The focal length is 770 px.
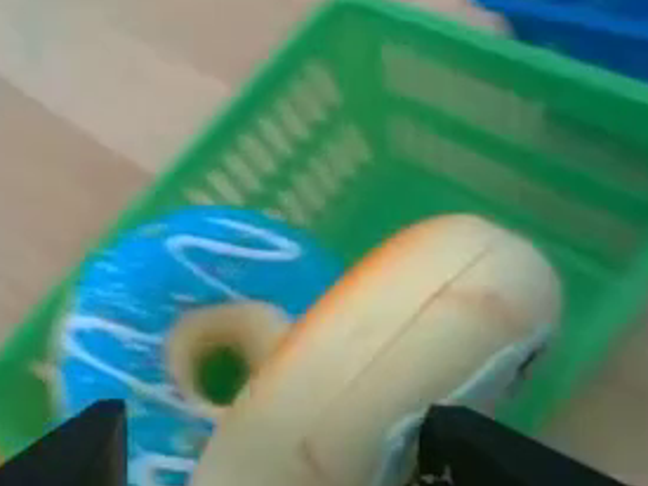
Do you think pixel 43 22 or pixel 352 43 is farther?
pixel 43 22

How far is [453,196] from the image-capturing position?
0.767 feet

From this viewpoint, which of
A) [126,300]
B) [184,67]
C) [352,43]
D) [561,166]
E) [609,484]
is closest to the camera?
[609,484]

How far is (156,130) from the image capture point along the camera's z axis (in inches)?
11.57

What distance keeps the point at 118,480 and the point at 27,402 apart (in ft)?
0.322

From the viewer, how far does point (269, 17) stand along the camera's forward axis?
1.013ft

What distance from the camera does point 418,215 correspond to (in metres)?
0.235

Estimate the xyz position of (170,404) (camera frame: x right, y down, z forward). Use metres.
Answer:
(-0.034, 0.036, 0.165)

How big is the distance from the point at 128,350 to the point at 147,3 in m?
0.218

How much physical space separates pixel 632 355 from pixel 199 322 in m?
0.109

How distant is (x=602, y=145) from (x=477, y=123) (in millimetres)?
34

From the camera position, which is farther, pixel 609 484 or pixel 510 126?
pixel 510 126

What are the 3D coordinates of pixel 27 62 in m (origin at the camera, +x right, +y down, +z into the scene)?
(-0.139, -0.084, 0.344)

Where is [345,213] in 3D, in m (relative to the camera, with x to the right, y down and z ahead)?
(0.005, -0.009, 0.242)

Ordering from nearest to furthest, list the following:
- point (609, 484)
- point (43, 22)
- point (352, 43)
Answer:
point (609, 484), point (352, 43), point (43, 22)

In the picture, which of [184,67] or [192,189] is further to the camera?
[184,67]

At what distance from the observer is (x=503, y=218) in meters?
0.228

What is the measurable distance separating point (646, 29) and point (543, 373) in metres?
0.080

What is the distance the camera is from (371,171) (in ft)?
0.806

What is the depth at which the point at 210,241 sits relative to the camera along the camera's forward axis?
0.597 ft

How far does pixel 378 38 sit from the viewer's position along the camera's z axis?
217mm

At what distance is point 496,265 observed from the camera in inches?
5.43

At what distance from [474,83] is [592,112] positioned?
0.102 feet
